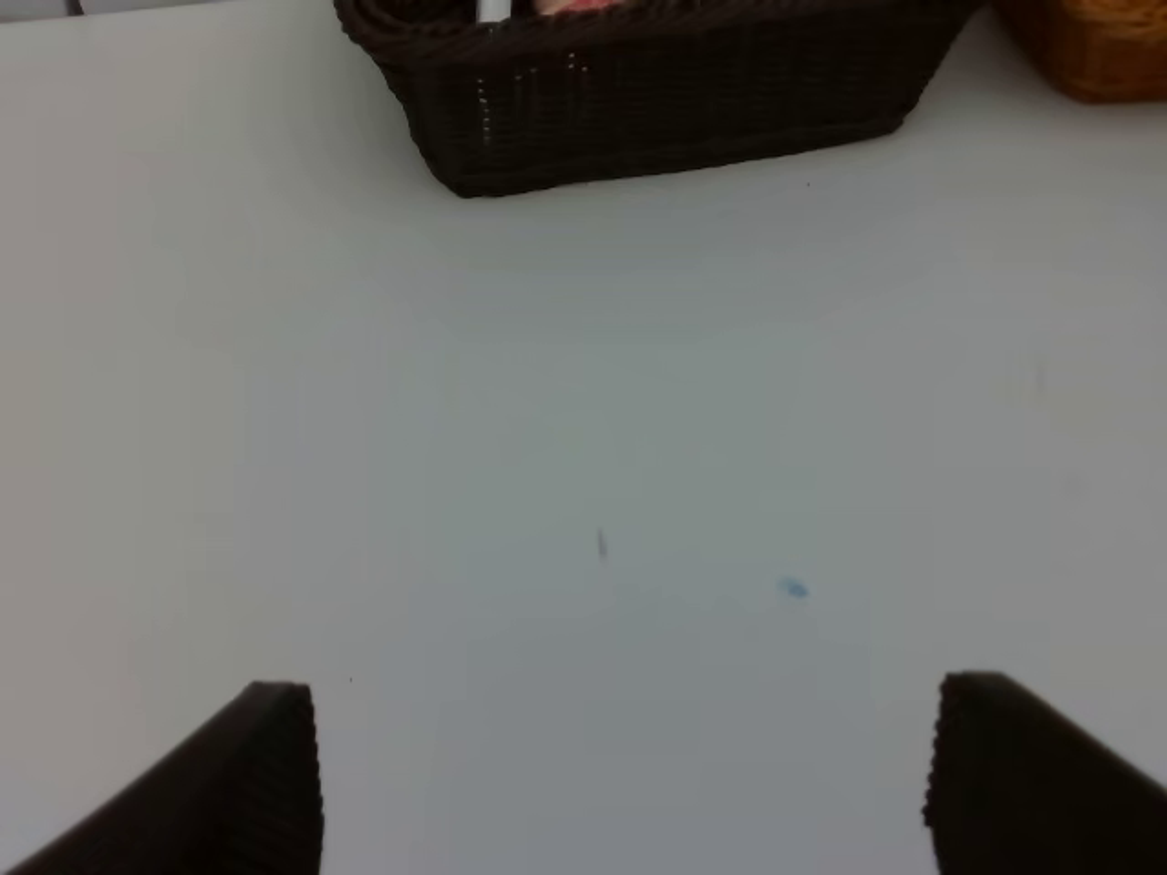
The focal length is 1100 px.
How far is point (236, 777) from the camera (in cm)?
9.8
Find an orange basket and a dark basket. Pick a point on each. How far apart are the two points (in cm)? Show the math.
Orange basket: at (1094, 46), depth ~ 53.6 cm
Dark basket: at (659, 110), depth ~ 50.4 cm
Difference in the image plane ~ 21.5 cm
Depth difference = 53.6 - 50.4 = 3.2 cm
Distance = sqrt(difference in the image plane**2 + depth difference**2) = sqrt(21.5**2 + 3.2**2) = 21.7 cm
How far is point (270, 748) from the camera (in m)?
0.106
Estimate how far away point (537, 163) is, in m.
0.519
